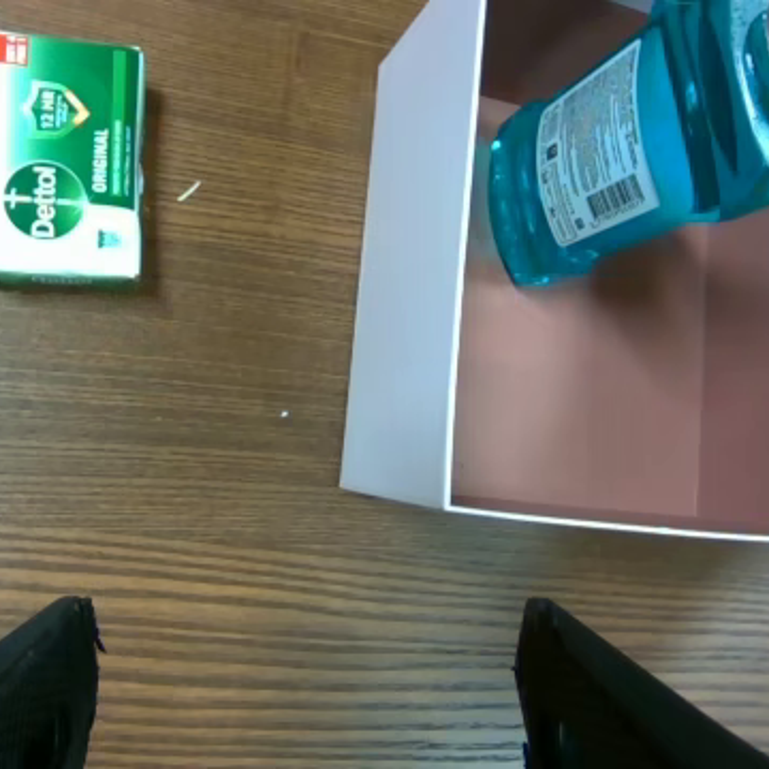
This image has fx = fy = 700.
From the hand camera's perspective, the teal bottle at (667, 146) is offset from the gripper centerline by 0.04 m up.
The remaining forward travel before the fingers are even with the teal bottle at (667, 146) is 0.16 m.
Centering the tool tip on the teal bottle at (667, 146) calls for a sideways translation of 0.12 m to the right.
